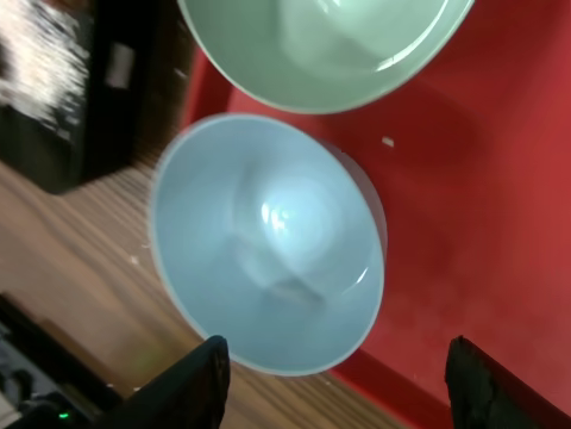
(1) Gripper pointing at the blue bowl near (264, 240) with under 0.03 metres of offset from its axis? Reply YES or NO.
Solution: NO.
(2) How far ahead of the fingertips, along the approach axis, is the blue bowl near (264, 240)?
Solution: About 0.125 metres, forward only.
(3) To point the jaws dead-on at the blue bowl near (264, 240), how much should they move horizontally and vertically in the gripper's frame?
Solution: Move the gripper 0.043 metres to the left and 0.036 metres down.
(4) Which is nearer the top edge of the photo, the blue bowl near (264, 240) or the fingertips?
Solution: The blue bowl near (264, 240) is closer to the top edge than the fingertips.
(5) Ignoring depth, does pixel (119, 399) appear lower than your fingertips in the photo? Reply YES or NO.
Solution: YES.
